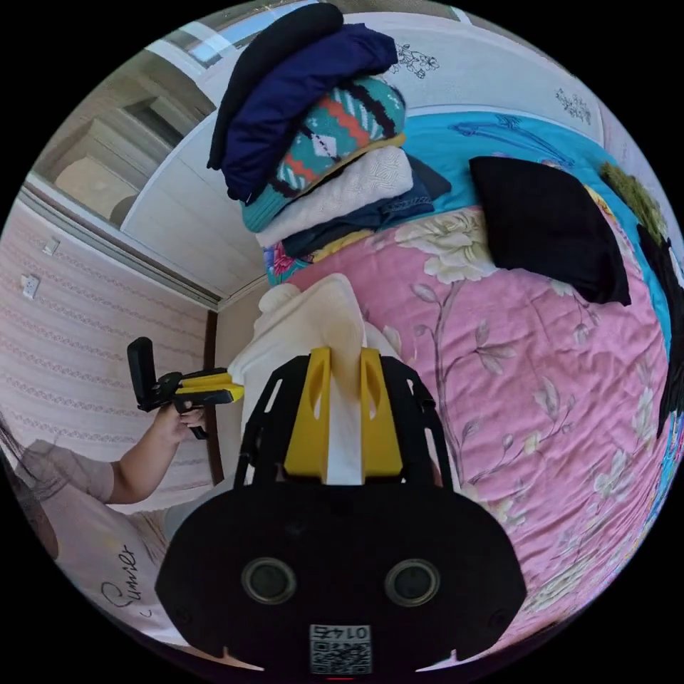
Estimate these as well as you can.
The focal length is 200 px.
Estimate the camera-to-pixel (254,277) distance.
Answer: 128.2 cm
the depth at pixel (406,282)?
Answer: 26.4 cm
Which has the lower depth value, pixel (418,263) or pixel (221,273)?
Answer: Pixel (418,263)
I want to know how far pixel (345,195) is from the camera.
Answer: 26.6 cm
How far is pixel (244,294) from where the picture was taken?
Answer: 134.7 cm
